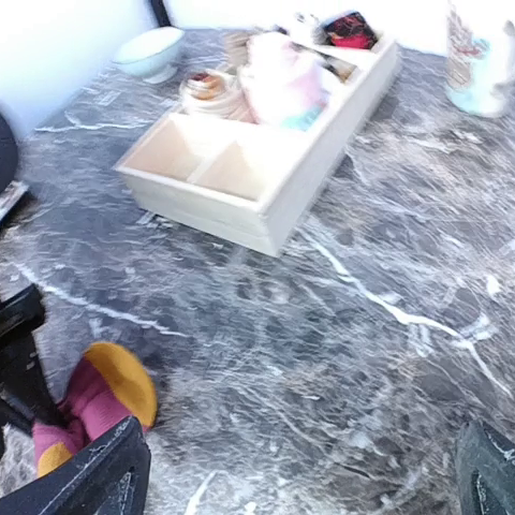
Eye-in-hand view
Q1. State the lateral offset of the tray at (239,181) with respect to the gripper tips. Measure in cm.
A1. left: 5.8 cm

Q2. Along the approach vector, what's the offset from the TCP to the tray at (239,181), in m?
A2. 0.253 m

